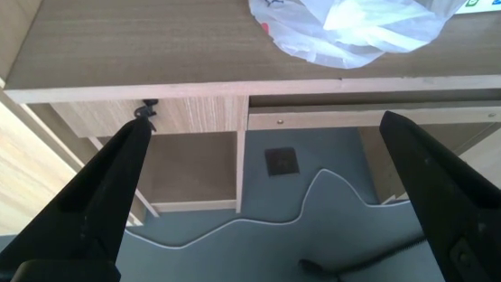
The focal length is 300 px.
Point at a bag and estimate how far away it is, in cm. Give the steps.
Position in the image: (339, 16)
Opposite edges: (255, 18), (449, 18)
Span in the image = 449 - 255 = 194 px
Physical span ≈ 23.4 cm
Distance from the camera = focal length * physical span / span in the image = 300 * 23.4 / 194 = 36.2 cm
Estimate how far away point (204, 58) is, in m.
0.403
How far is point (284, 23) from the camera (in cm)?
39.2
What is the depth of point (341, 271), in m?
0.917
